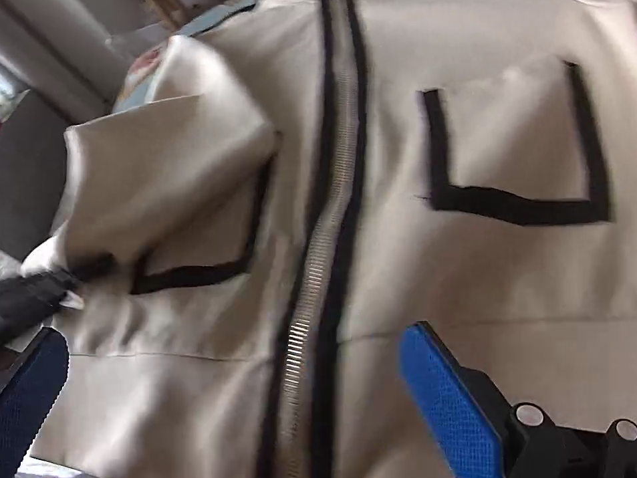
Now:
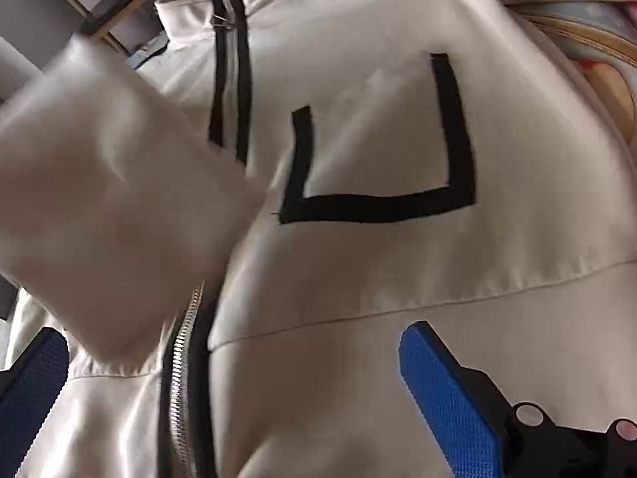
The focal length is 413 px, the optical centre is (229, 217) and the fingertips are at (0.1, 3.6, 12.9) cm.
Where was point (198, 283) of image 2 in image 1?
[318, 264]
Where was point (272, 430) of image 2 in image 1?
[406, 439]
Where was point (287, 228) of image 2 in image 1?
[438, 216]
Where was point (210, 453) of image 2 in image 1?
[327, 459]
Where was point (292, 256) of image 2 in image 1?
[442, 248]
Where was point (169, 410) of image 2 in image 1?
[279, 405]
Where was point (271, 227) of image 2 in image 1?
[416, 212]
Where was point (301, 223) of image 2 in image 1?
[451, 213]
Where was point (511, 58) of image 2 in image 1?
out of view
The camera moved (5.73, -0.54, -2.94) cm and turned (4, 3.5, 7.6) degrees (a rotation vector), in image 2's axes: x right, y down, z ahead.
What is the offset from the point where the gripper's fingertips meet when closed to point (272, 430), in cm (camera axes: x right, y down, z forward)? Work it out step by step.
Match in image 1: (406, 439)
Lens distortion: too large to triangulate
Depth ≈ 16.7 cm
Right of the camera ≈ 1.9 cm
Down from the camera ≈ 9.6 cm
Offset = (right, down, depth) - fingertips = (1.9, 9.6, 16.7) - (0.1, 3.6, 12.9) = (1.8, 6.0, 3.8) cm
If I closed now, would that point be between the fingertips? no
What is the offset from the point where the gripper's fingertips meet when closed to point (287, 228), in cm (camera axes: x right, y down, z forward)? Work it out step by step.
Match in image 1: (438, 216)
Lens distortion: too large to triangulate
Depth ≈ 21.4 cm
Right of the camera = (x - centre x) × depth / focal length = (287 - 229) × 21.4 / 413 = 3.0 cm
Down from the camera = (y - centre y) × depth / focal length = (228 - 217) × 21.4 / 413 = 0.6 cm
Offset = (right, down, depth) - fingertips = (3.0, 0.6, 21.4) - (0.1, 3.6, 12.9) = (2.9, -3.0, 8.5) cm
If I closed now, would that point be between the fingertips? no
